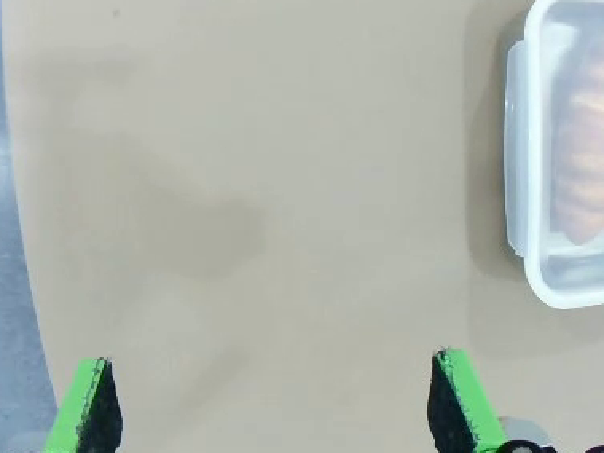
sensor-to-pixel <354, 39> distance - 33.8 centimeters
depth difference (pixel <598, 383> farther than pixel <451, 59>) - 6.4 centimeters
pixel <161, 80> distance from viewpoint - 33.2 centimeters
distance from camera to pixel <121, 131> - 33.7 centimeters
pixel <403, 270> ↔ pixel <598, 383> distance - 19.9 centimeters
range pixel <354, 39> to pixel <121, 131> - 15.2 centimeters
dist pixel <161, 80> to pixel <451, 59> - 17.9 centimeters
